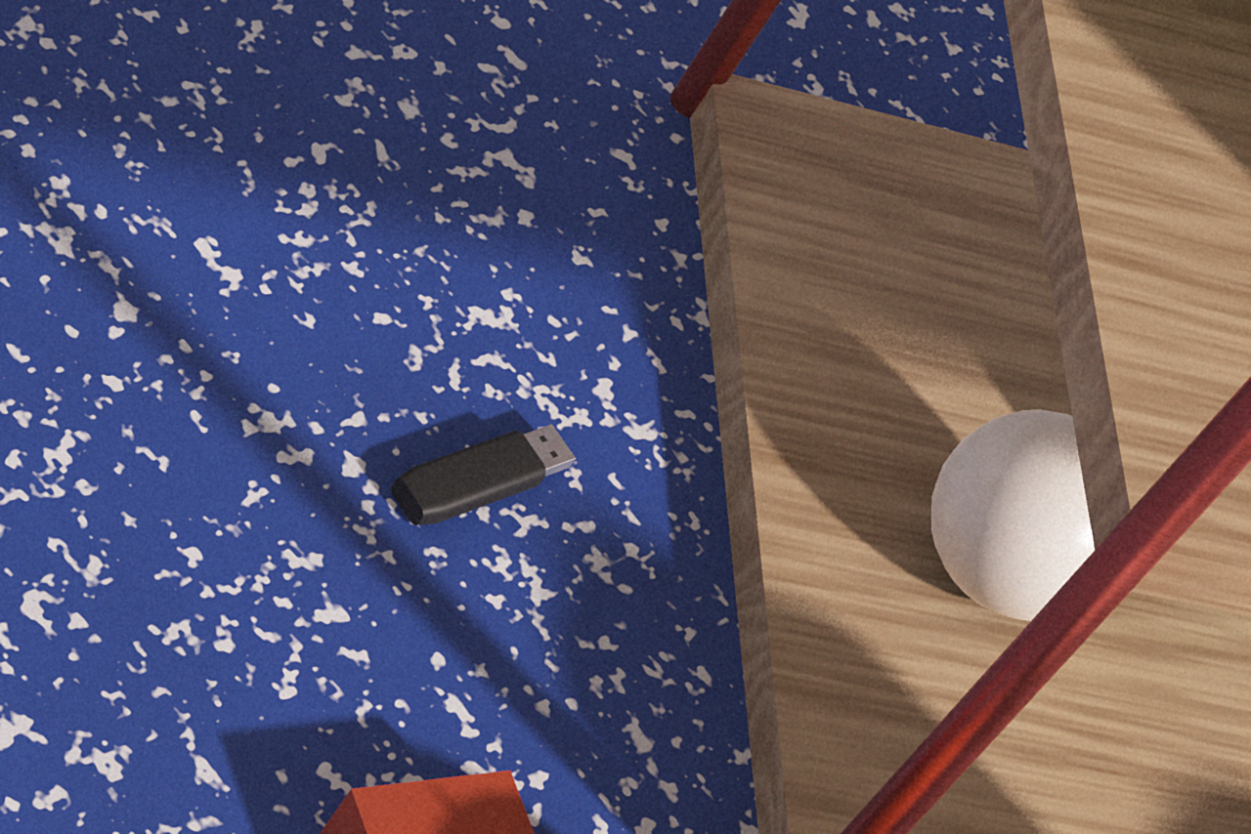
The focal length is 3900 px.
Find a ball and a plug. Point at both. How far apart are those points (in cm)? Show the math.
Ball: at (1013, 512), depth ≈ 102.0 cm
Plug: at (480, 475), depth ≈ 102.1 cm
Gap across the image ≈ 14.0 cm
Depth gap = 102.1 − 102.0 = 0.1 cm
Distance = √(gap across the image² + depth gap²) = √(14.0² + 0.1²) = 14.0 cm
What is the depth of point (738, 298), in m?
1.090
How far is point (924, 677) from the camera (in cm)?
103.4
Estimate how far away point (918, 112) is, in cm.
119.4
